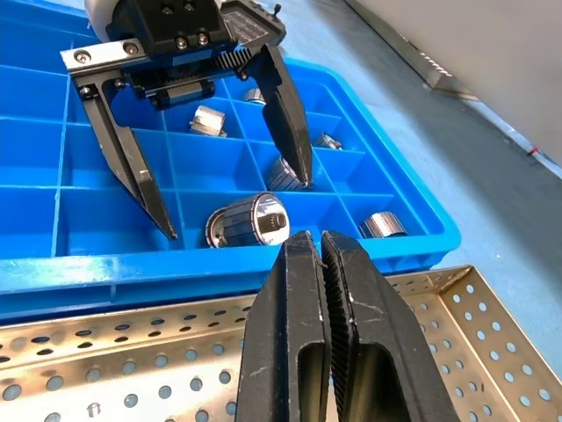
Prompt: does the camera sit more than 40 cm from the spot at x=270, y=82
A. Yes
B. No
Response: B

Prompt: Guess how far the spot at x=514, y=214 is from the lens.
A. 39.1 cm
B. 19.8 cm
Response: A

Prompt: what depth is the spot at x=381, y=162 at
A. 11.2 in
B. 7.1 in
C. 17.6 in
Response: A

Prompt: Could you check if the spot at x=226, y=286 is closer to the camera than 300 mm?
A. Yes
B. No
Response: A

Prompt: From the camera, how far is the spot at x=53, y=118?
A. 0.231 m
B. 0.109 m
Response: A

